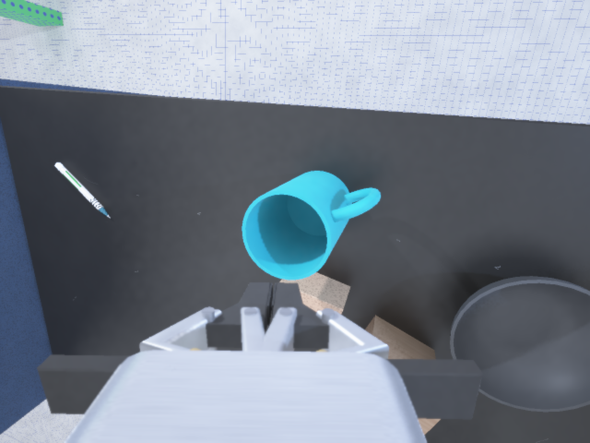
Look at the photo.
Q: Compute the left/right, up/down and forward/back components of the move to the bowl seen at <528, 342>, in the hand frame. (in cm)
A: Right: 24.3 cm; down: 14.1 cm; forward: 14.3 cm
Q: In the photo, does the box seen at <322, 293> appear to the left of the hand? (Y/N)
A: N
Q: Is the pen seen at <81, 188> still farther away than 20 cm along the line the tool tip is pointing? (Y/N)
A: Y
